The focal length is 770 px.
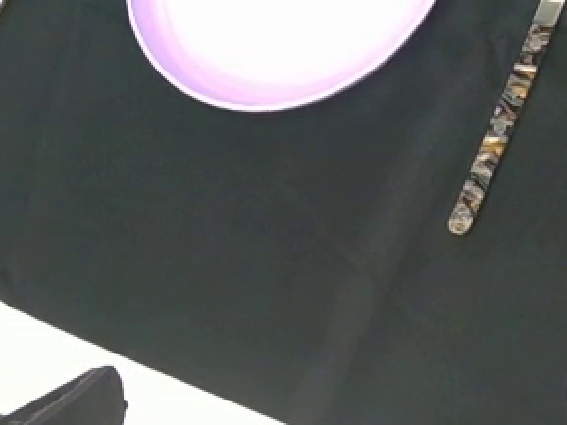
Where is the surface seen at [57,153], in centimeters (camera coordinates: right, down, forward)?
(-14.0, -3.6, 49.8)

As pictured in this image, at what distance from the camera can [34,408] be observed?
0.120 meters

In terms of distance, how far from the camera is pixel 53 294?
18.65 inches

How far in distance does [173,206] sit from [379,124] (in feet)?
0.425

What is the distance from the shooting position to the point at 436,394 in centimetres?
36.7

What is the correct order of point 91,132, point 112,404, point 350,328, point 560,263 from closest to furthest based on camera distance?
point 112,404 < point 560,263 < point 350,328 < point 91,132

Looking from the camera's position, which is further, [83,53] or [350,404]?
[83,53]

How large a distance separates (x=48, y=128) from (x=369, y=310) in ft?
0.811

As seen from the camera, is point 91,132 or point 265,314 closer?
point 265,314

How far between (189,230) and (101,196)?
67 mm

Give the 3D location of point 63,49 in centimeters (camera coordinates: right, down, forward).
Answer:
(-14.0, -10.3, 51.7)

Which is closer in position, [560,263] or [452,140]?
[560,263]

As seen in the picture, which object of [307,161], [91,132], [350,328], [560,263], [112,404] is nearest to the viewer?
[112,404]

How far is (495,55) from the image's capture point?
1.305 feet

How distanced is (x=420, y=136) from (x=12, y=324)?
0.276m

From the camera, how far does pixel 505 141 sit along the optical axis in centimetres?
38.2

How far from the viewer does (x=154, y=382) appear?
17.14 inches

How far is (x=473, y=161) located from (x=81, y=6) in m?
0.281

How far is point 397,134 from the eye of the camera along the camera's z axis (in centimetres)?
40.9

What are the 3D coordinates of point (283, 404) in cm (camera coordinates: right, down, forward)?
(0.0, 10.1, 39.8)

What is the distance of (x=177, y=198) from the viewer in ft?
1.491

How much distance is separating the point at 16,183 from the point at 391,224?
0.251 metres

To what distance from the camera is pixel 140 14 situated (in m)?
0.469
